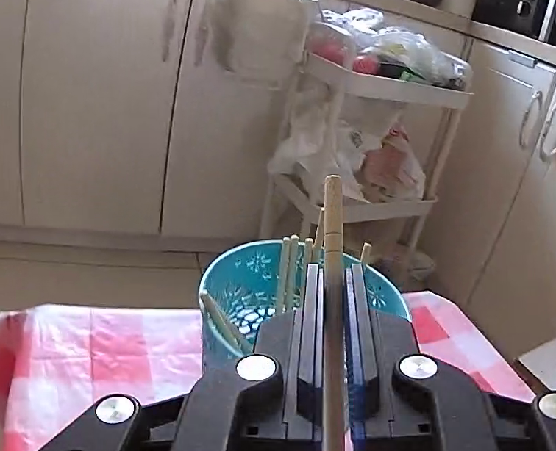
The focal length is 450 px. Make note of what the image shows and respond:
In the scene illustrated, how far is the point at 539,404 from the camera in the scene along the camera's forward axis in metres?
0.067

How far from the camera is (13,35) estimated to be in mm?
802

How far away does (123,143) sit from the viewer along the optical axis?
39.84 inches

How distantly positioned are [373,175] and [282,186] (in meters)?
0.263

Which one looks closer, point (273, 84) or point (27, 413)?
point (27, 413)

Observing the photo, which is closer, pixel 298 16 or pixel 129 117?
pixel 298 16

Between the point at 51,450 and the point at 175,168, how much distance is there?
1055 mm

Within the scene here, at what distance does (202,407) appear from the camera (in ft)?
0.243

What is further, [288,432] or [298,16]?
[298,16]

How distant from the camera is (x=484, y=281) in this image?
1.064 m

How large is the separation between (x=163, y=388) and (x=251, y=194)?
0.829 metres

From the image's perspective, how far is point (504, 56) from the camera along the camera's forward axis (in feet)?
3.170

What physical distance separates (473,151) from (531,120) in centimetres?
20.5

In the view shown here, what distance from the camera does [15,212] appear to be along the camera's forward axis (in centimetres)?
102.8

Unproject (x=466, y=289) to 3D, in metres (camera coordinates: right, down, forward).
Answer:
(0.494, 0.180, 1.124)

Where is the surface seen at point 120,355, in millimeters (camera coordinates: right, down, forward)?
(-145, 122, 389)

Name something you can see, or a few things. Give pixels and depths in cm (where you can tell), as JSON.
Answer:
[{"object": "teal perforated basket", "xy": [227, 297]}, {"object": "wooden chopstick", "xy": [334, 421]}, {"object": "red-and-white checked cloth", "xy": [73, 348], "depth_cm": 37.7}]

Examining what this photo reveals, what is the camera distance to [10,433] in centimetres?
28.1
